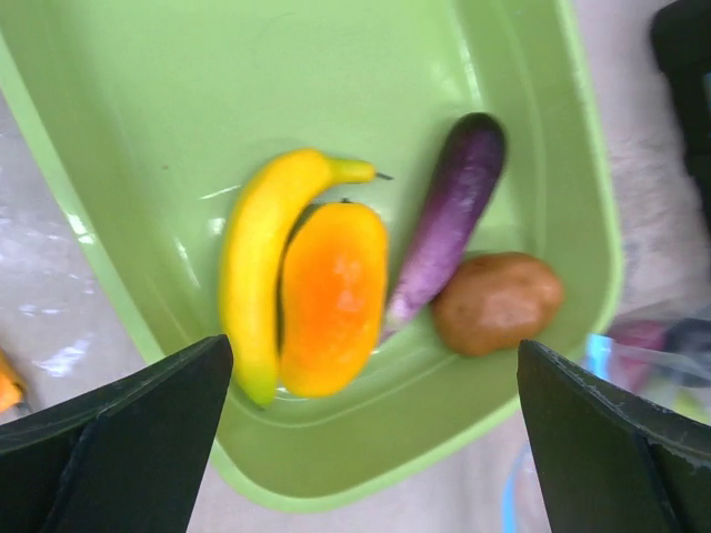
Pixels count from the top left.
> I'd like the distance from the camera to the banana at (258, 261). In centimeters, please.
Approximately 26.8 centimeters.
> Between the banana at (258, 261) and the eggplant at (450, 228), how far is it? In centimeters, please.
I'd say 12.1 centimeters.
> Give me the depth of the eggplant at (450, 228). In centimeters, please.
The camera is 30.4 centimeters from the eggplant at (450, 228).
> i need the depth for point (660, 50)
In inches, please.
15.2 inches, roughly.
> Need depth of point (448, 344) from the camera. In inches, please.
It's 12.5 inches away.
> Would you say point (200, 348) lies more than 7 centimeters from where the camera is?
Yep
